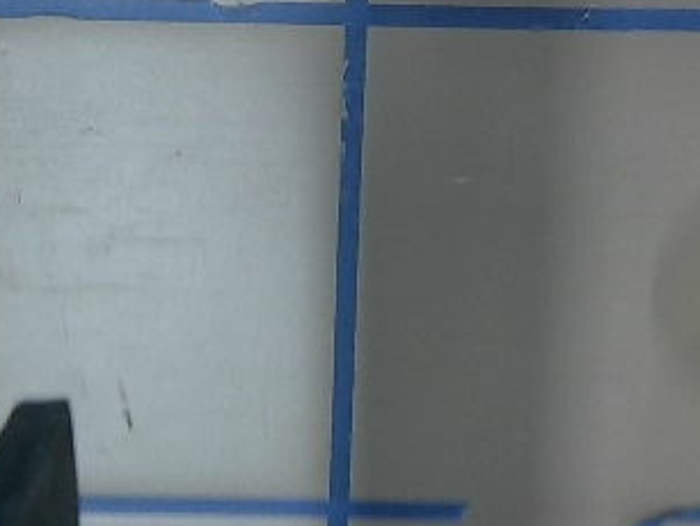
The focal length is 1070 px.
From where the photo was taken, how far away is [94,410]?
0.51 meters

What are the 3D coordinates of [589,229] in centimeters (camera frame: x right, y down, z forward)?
(10.9, -1.6, 49.4)

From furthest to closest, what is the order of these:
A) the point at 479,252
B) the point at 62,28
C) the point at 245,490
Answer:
the point at 245,490, the point at 479,252, the point at 62,28

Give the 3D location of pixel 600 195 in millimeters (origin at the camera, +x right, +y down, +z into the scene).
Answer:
(114, -31, 489)

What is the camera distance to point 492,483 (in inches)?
20.95

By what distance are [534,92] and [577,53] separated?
2.5 centimetres

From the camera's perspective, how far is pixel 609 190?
489mm

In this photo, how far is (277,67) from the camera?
0.46m

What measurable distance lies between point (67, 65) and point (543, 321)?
0.808 feet

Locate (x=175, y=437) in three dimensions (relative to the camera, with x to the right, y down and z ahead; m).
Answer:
(-0.084, 0.083, 0.518)

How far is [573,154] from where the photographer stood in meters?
0.48

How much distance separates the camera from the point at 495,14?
18.14 inches

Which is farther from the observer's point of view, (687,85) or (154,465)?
(154,465)

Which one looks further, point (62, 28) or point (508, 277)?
point (508, 277)

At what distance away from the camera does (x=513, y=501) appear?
53.6 centimetres

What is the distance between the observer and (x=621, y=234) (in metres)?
0.50

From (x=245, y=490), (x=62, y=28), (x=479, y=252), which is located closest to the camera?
(x=62, y=28)

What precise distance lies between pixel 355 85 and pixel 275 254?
86mm

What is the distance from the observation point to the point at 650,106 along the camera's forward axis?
0.48 meters

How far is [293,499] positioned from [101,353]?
0.12m

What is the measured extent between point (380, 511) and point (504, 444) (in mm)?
68

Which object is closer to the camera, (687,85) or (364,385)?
(687,85)
